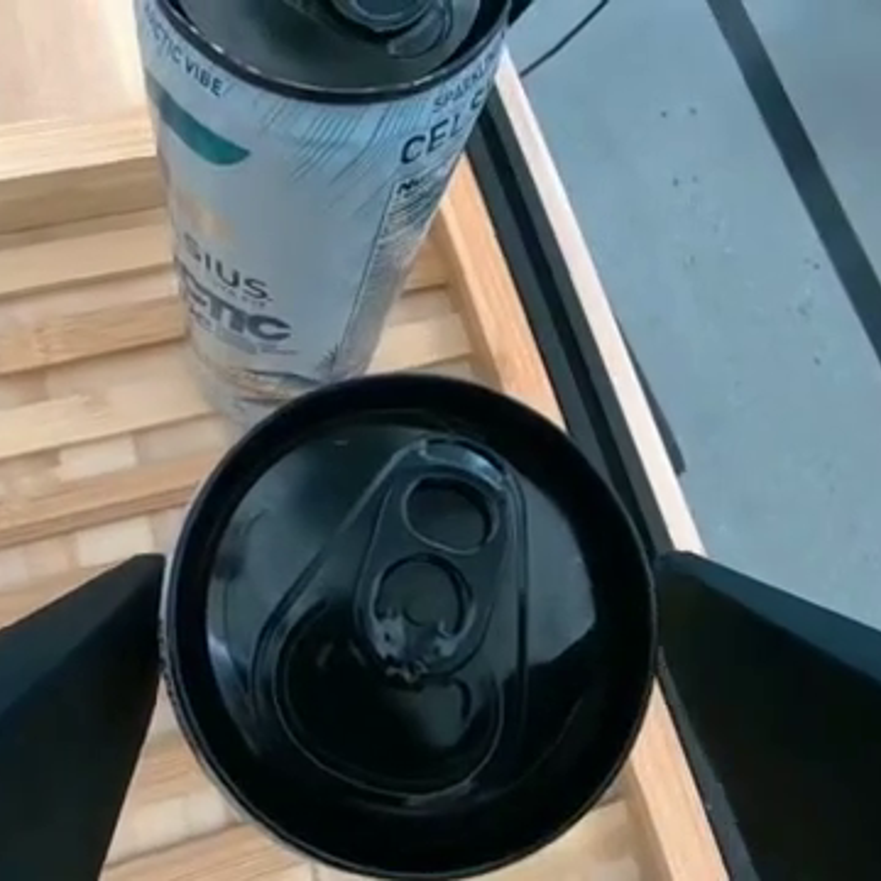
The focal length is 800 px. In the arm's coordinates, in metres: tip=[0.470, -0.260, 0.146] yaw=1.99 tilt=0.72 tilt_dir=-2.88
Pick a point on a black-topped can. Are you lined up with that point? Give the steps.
Black-topped can: at (409, 642)
Where the gripper would land if lowered straight down: (422, 581)
Gap right in the image ≈ -0.005 m
Gap up in the image ≈ -0.009 m
Image right, in the arm's axes = (cos(yaw), sin(yaw)) = (cos(1.99), sin(1.99)) = (-0.407, 0.913)
Image up, in the arm's axes = (-sin(yaw), cos(yaw)) = (-0.913, -0.407)
Move = gap right × image right + gap up × image up = -0.005 × (-0.407, 0.913) + (-0.009) × (-0.913, -0.407) = (0.010, -0.001) m
New position = tip + move = (0.470, -0.260) + (0.010, -0.001) = (0.480, -0.261) m
Distance to move = √(0.010² + (-0.001)²) = 0.010 m
Lined up (within 0.02 m)? 0.010 < 0.02, so yes
